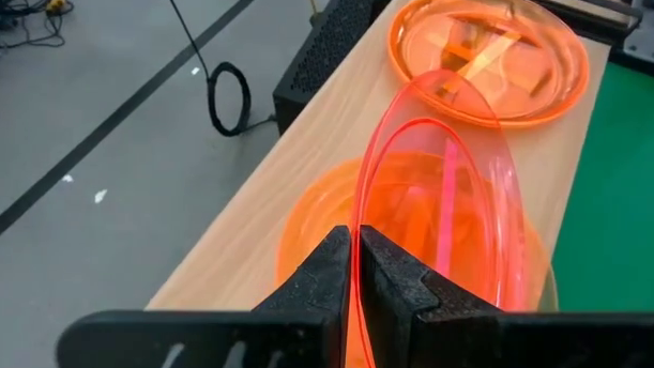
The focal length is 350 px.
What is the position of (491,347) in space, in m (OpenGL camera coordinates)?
(0.018, -0.017, -0.037)

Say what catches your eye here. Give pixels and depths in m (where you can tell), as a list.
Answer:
- orange plate (312, 226): 0.212 m
- pink plate (439, 204)
- wooden board (299, 129): 0.258 m

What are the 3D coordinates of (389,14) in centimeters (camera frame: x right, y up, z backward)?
(5.7, 15.5, -31.7)

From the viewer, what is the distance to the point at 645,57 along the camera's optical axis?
0.481m

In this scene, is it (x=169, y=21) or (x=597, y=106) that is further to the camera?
(x=169, y=21)

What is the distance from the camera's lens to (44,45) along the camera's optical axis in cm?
187.2

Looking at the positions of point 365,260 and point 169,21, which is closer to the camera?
point 365,260

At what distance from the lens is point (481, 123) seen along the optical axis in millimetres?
244

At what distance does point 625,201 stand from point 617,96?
0.166 meters

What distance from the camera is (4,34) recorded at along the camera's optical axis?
1.915 m

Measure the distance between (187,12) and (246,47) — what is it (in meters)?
0.478

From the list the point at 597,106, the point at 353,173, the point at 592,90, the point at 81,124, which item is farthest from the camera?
the point at 81,124

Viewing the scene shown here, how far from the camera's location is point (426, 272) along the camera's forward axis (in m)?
0.073

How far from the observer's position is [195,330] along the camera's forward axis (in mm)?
34

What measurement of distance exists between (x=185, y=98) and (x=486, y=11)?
64.46 inches

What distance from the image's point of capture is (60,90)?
171.8 cm

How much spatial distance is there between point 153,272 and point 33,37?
5.372 ft

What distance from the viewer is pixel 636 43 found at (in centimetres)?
49.3
